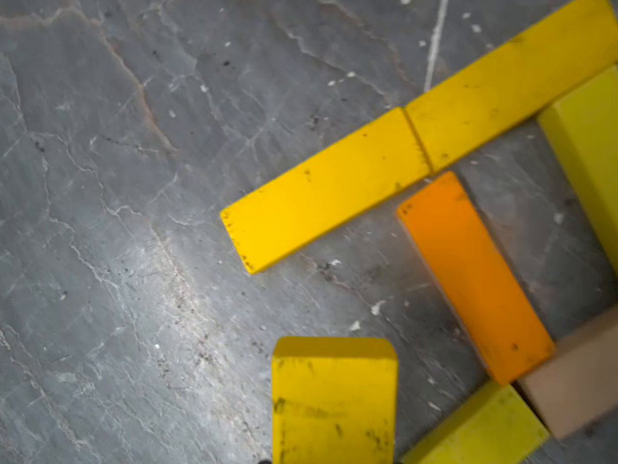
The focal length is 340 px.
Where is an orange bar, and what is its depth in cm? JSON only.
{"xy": [448, 230], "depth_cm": 14.8}
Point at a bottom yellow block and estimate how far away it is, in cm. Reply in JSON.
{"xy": [478, 444], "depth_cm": 15.2}
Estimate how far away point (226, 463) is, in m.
0.169
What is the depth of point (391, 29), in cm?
15.8
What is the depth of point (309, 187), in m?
0.149
